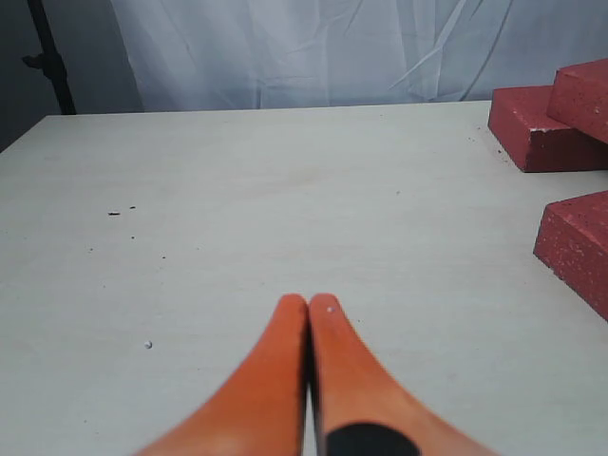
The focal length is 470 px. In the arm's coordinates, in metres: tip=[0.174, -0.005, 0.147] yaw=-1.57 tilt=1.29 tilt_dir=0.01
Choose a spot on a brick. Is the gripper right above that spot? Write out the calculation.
Brick: pixel (541, 144)
Spot straight below the gripper: below the image
Offset right in the image ~ 0.236 m
Offset up in the image ~ 0.339 m
Image right, in the arm's axes = (cos(yaw), sin(yaw)) = (cos(-1.57), sin(-1.57)) = (0.001, -1.000)
Image up, in the arm's axes = (-sin(yaw), cos(yaw)) = (1.000, 0.001)
Move = offset right * image right + offset up * image up = 0.236 * (0.001, -1.000) + 0.339 * (1.000, 0.001) = (0.339, -0.236) m
Goal = tip + move = (0.174, -0.005) + (0.339, -0.236) = (0.513, -0.241) m
Distance to move = sqrt(0.339**2 + (-0.236)**2) = 0.413 m
Lined up (within 0.02 m)? 0.413 >= 0.02, so no
